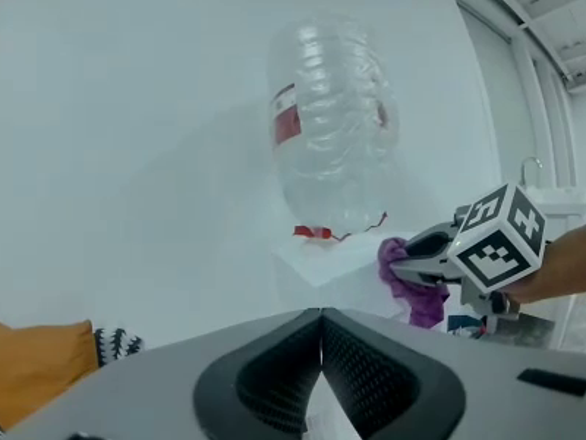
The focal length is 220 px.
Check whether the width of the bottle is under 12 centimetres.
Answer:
No.
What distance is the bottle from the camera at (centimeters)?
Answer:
~38.0 centimetres.
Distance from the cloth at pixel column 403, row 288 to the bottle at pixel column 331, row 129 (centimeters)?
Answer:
~28.7 centimetres.
